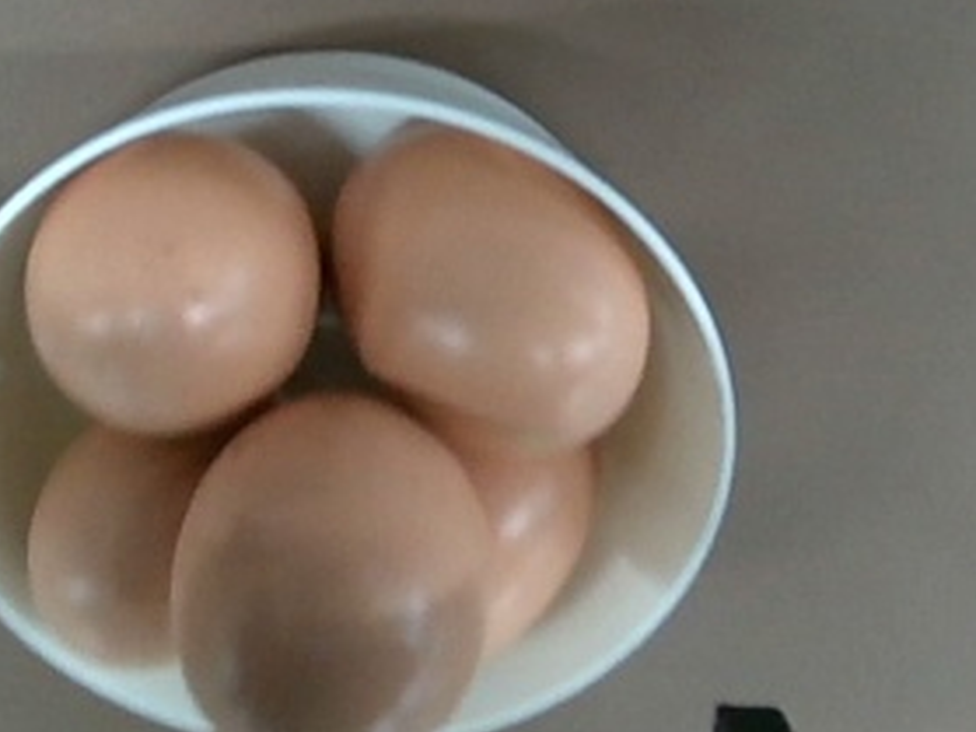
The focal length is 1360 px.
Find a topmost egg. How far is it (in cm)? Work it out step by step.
Pixel: (323, 583)
Opposite edges: (173, 572), (482, 607)
Span in pixels = sqrt((482 - 173)^2 + (607 - 572)^2) = 311 px
Actual span: about 4.3 cm
Distance = focal length * actual span / span in pixels = 1360 * 4.3 / 311 = 18.8 cm
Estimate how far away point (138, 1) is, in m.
0.214
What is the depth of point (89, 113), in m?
0.223
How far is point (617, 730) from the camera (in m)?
0.293
